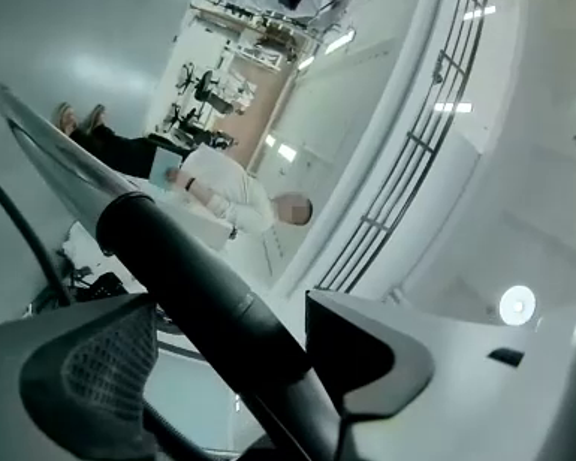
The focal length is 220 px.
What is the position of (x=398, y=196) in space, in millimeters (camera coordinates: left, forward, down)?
(-1600, 3200, -434)

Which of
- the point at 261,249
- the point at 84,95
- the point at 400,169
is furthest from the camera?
the point at 261,249

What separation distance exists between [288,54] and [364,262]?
3.169 m

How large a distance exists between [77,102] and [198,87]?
10.293ft

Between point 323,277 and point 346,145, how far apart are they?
1983 mm

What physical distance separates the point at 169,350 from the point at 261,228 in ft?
5.788

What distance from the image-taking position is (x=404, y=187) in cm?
315.0

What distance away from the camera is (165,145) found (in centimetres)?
99.9

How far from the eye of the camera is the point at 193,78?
3329 mm

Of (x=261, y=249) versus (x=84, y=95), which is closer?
(x=84, y=95)

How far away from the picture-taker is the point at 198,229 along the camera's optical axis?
3.092 metres

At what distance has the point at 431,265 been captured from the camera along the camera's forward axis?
3951 mm

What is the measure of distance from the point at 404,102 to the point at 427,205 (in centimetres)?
178.7

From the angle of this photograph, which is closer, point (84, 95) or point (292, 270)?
point (84, 95)

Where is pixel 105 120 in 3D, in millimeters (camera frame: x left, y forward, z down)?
(1344, 1196, -785)

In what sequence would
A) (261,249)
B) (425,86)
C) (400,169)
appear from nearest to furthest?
(425,86), (400,169), (261,249)

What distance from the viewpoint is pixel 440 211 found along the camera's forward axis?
3.651m

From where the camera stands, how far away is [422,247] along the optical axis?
12.921 feet

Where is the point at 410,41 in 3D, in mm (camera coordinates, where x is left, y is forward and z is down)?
(-1578, 2014, -2081)

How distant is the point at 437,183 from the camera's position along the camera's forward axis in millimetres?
3331

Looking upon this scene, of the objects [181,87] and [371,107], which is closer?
[371,107]

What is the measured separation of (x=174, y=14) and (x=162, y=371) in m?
3.408

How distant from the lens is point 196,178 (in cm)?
108.2
